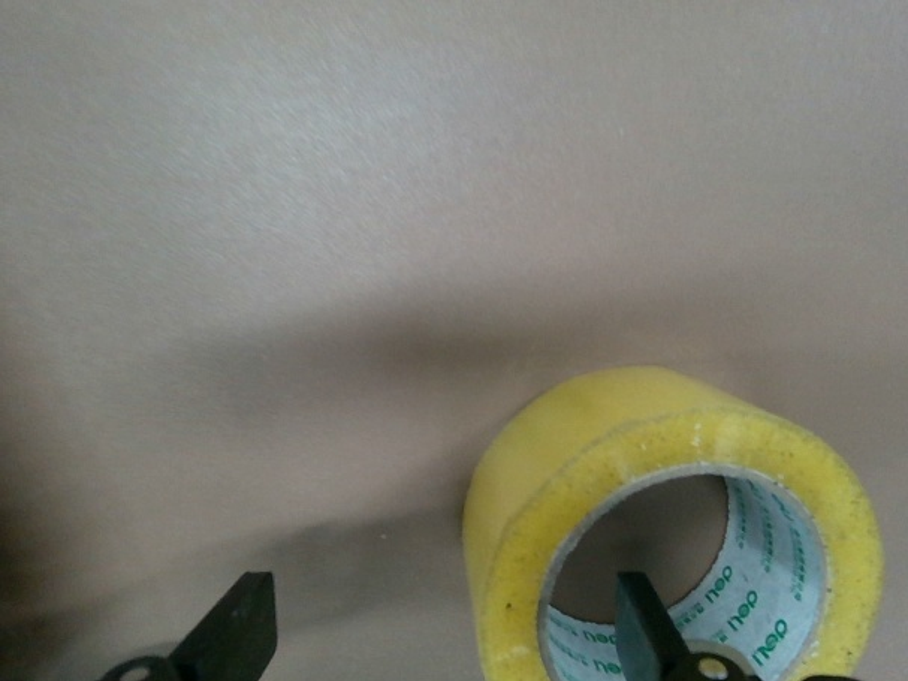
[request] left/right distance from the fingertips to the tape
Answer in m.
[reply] Right 0.095 metres.
